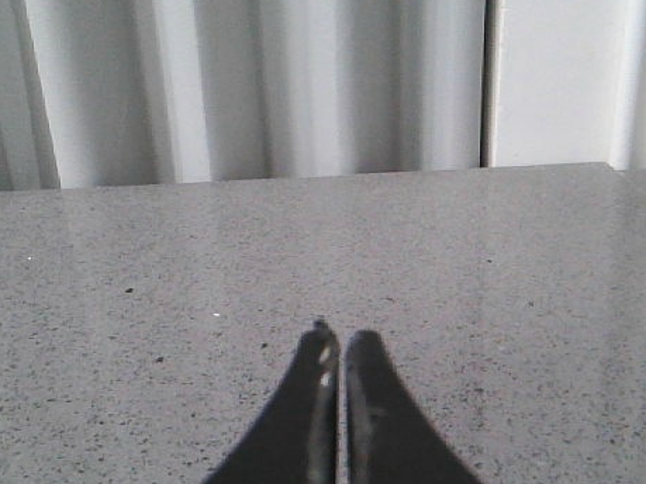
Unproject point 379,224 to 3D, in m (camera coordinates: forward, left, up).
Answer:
(0.561, -0.046, 0.014)

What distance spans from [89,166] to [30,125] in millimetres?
66

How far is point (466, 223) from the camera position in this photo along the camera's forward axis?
55.6cm

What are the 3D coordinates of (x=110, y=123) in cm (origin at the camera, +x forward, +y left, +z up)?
(67.0, 20.6, 11.6)

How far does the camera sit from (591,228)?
0.54m

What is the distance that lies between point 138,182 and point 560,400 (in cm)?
48.0

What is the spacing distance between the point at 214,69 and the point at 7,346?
1.054 ft

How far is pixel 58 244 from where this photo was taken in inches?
21.90

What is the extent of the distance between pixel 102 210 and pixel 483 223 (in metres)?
0.33

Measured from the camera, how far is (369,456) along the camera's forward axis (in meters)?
0.08

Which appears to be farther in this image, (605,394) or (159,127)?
(159,127)

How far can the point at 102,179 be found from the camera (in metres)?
0.69

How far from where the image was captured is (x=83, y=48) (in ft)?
2.08

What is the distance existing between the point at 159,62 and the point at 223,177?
12.6 cm

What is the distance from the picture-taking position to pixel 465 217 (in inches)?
22.35

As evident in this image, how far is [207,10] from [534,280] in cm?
37.2

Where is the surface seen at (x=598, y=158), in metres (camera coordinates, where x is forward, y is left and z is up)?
(0.670, -0.271, 0.082)

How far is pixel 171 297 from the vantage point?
0.47 meters

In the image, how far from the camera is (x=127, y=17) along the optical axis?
2.050ft

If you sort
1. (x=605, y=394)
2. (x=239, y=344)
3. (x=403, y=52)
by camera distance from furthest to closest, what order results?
(x=403, y=52), (x=239, y=344), (x=605, y=394)

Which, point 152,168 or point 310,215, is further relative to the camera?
point 152,168

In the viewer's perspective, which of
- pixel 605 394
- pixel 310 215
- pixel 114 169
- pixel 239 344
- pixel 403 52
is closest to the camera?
pixel 605 394
